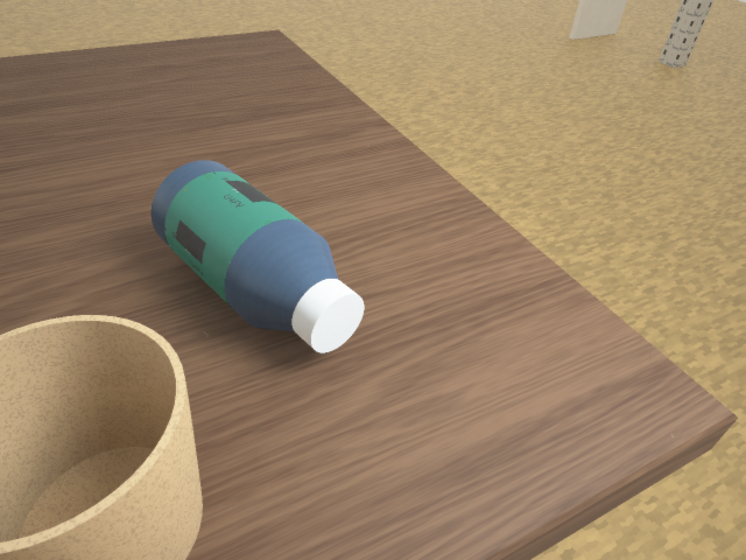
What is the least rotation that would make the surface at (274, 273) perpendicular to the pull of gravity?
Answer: 45°
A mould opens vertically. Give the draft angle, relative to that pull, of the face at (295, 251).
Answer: 60°
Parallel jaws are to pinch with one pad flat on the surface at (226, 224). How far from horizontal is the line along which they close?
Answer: 62°
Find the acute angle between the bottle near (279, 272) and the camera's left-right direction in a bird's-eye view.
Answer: 47°
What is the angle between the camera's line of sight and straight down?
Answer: 49°
